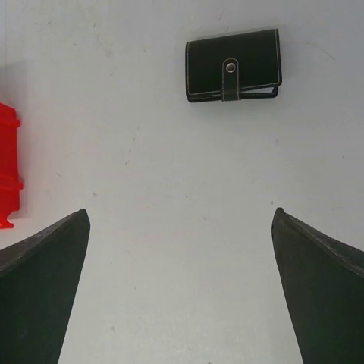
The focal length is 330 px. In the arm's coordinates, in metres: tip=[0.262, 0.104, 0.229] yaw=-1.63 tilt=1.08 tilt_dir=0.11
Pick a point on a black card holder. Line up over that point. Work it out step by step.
Black card holder: pixel (233, 66)
Where the gripper would land: (239, 228)
Gap right in the picture ≈ 0.003 m
Gap up in the picture ≈ 0.172 m
Picture right, in the arm's axes = (cos(yaw), sin(yaw)) = (cos(-1.63), sin(-1.63)) = (-0.059, -0.998)
Picture up, in the arm's axes = (-sin(yaw), cos(yaw)) = (0.998, -0.059)
Move = gap right × picture right + gap up × picture up = 0.003 × (-0.059, -0.998) + 0.172 × (0.998, -0.059) = (0.171, -0.013) m
Target = tip + move = (0.262, 0.104) + (0.171, -0.013) = (0.433, 0.091) m
Distance to move = √(0.171² + (-0.013)²) = 0.171 m
Lined up before moving (within 0.02 m)? 0.171 ≥ 0.02, so no
